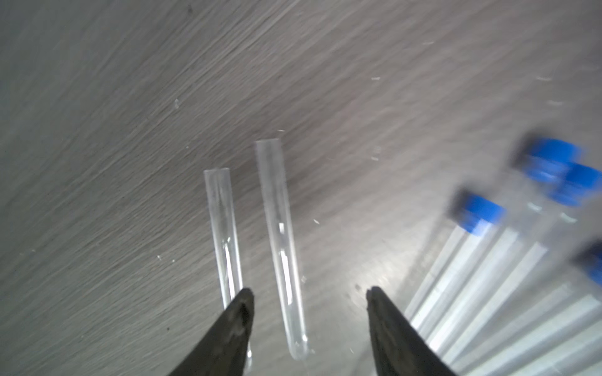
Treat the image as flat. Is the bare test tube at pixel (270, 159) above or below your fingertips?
Above
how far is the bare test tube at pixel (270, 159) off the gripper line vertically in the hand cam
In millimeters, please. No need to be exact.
Up 37 mm
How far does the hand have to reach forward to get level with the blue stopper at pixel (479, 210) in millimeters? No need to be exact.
42 mm
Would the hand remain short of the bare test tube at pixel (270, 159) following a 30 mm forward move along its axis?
Yes
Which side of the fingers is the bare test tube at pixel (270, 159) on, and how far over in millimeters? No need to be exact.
Left 22 mm
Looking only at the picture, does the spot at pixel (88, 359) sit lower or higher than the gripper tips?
Lower
